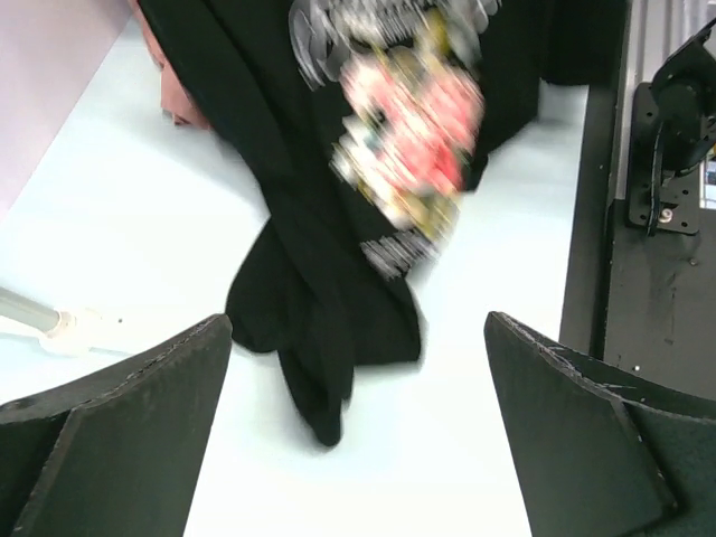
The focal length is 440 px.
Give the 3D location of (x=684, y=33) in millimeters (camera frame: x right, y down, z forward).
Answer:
(419, -311, 564)

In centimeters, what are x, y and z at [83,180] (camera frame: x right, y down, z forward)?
(-37.1, -12.2, 57.7)

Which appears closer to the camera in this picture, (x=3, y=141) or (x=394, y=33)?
(x=394, y=33)

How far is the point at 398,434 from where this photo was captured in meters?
0.421

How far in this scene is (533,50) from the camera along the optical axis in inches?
17.38

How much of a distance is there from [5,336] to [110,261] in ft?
0.465

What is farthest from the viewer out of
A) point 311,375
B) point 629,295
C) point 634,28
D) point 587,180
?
point 634,28

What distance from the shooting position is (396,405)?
1.414 ft

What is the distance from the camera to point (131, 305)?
502mm

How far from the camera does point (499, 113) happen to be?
467mm

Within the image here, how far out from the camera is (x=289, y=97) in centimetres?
44.7

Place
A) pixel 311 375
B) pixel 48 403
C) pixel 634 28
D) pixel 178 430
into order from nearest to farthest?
pixel 48 403 < pixel 178 430 < pixel 311 375 < pixel 634 28

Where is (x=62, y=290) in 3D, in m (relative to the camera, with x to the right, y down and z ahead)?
(-0.359, 0.022, 0.518)

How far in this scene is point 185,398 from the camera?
111mm

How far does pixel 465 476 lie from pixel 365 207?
278 mm

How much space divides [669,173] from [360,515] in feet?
1.566

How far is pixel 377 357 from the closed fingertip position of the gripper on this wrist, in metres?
0.261

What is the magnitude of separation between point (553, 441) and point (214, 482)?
0.409 metres

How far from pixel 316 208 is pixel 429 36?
0.208 meters

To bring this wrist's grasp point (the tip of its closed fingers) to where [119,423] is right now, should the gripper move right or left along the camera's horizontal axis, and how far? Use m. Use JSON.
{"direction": "left", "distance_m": 0.044}

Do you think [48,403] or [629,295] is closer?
[48,403]

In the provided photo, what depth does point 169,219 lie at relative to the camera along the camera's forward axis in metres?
0.541

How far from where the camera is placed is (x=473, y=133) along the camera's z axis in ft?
1.542

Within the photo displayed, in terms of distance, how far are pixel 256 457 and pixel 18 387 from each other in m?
0.287

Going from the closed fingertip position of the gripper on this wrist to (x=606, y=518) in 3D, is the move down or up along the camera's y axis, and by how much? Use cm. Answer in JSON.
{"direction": "down", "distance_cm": 2.8}

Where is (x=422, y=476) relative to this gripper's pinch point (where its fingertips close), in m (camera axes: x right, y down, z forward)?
(0.058, 0.172, 0.256)

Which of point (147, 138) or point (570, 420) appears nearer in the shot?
point (570, 420)
